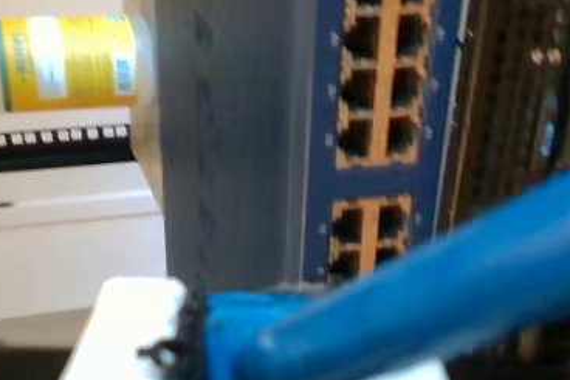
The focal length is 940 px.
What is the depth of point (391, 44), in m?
0.255
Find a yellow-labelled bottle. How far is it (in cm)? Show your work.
Location: (20, 64)
Opposite edges: (11, 19), (14, 111)
Span in the image = √((14 − 11)² + (111 − 19)²) = 92 px
True span ≈ 6.3 cm
Distance = focal length × true span ÷ span in the image = 940 × 6.3 ÷ 92 = 64.4 cm
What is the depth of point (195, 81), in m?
0.379
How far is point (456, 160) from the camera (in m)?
0.275
